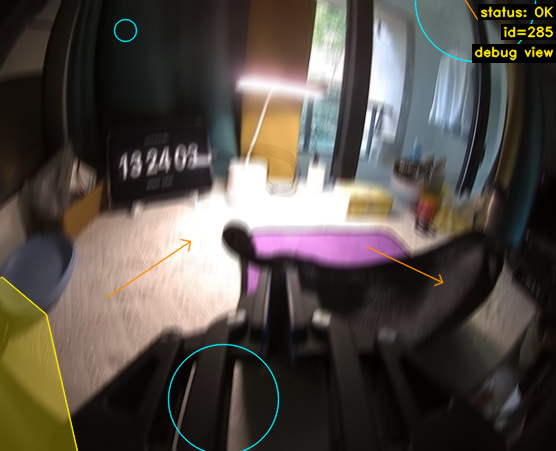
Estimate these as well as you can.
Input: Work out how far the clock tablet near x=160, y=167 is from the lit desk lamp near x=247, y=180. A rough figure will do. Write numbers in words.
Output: two hundred five millimetres
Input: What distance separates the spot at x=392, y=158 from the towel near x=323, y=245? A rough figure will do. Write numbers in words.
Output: two thousand two hundred seventy-five millimetres
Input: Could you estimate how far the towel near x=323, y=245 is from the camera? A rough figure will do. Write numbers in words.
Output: three hundred forty-six millimetres
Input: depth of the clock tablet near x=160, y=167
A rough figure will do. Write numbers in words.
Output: four hundred ten millimetres
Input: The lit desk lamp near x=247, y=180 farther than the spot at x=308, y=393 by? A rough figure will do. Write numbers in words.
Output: three hundred twenty-six millimetres
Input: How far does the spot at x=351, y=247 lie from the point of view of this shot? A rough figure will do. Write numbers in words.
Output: three hundred forty-six millimetres
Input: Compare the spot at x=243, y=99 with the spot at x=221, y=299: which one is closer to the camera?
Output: the spot at x=221, y=299
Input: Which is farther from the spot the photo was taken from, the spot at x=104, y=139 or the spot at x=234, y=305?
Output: the spot at x=104, y=139
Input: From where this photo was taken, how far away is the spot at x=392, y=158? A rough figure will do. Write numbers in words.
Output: two thousand eighty-three millimetres
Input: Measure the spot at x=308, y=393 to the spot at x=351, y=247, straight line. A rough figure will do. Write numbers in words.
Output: two hundred forty-nine millimetres
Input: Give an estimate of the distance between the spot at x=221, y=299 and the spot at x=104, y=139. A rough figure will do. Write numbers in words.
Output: five hundred twenty-six millimetres
